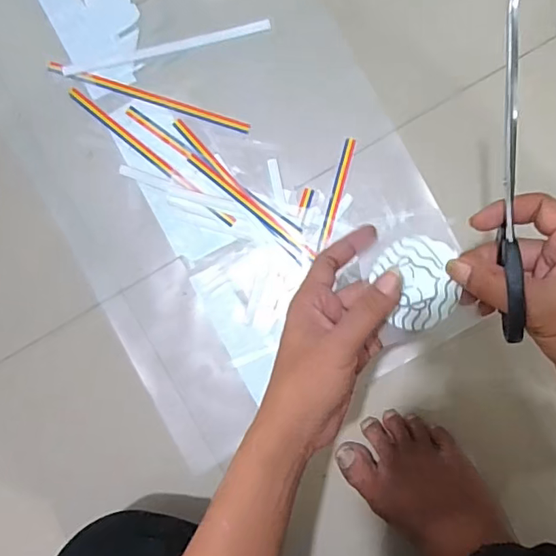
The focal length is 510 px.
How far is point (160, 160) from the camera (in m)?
0.533
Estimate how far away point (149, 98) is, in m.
0.534
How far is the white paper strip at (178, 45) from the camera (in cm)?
53.3
